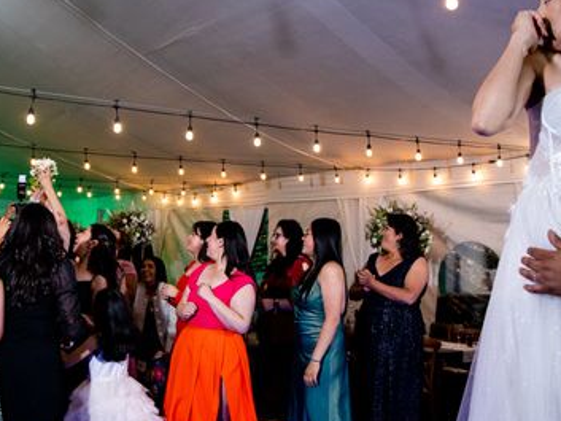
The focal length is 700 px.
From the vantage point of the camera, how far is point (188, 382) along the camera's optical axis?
12.4ft

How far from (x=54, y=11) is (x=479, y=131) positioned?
19.6 feet

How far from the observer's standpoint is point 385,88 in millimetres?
7221

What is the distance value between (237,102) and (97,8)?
2310mm

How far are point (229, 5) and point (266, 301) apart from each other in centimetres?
291

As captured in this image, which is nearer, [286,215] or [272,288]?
[272,288]

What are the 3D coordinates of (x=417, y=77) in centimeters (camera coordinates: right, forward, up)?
(130, 681, 129)

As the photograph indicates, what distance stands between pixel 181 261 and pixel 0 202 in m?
4.45

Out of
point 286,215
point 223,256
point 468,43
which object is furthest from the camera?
point 286,215

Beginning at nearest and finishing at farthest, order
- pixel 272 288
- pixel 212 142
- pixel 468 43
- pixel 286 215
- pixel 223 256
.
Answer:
pixel 223 256
pixel 468 43
pixel 272 288
pixel 212 142
pixel 286 215

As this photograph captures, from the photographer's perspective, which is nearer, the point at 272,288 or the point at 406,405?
the point at 406,405

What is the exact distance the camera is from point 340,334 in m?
4.27

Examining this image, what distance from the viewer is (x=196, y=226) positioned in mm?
4577

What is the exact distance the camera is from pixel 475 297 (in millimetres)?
9419

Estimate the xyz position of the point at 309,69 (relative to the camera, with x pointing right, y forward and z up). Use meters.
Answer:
(0.28, 6.97, 1.42)

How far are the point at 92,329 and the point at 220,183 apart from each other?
972cm

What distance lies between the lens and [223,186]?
44.5 feet

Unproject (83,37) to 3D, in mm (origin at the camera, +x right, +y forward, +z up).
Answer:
(-1999, 6872, 1759)

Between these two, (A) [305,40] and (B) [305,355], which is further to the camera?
(A) [305,40]

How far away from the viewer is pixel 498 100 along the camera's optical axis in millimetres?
1395

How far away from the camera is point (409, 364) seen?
4485mm

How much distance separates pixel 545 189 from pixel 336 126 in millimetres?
7339

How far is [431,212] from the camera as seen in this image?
9900 mm
